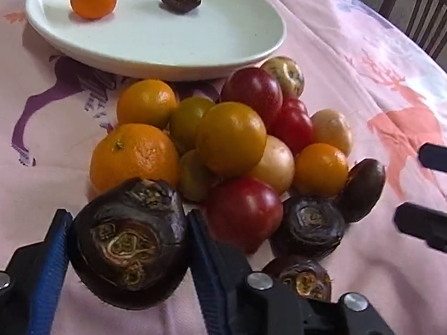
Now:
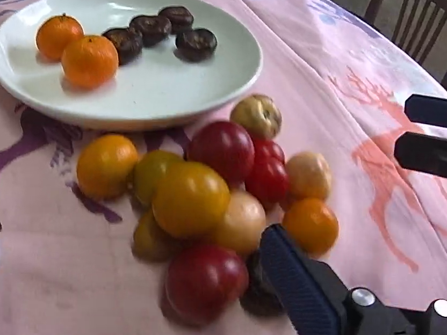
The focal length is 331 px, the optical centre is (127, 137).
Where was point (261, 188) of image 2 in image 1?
[290, 135]
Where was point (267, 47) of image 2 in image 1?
[288, 24]
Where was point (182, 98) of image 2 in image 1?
[211, 59]
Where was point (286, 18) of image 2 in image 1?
[305, 2]
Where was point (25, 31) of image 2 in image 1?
out of view
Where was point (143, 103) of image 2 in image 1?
[174, 60]
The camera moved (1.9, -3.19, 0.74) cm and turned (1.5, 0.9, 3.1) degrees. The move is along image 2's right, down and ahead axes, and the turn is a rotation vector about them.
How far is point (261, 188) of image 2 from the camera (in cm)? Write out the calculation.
Same point in image 1: (290, 135)
Lens distortion: too large to triangulate
Depth ≈ 18.4 cm
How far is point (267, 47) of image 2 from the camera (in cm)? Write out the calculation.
Same point in image 1: (288, 24)
Lens distortion: too large to triangulate
Depth ≈ 36.1 cm
